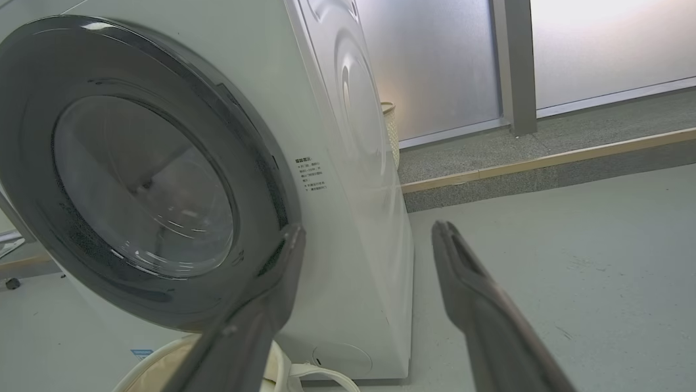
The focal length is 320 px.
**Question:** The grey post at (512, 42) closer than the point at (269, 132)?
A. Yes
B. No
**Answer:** B. No

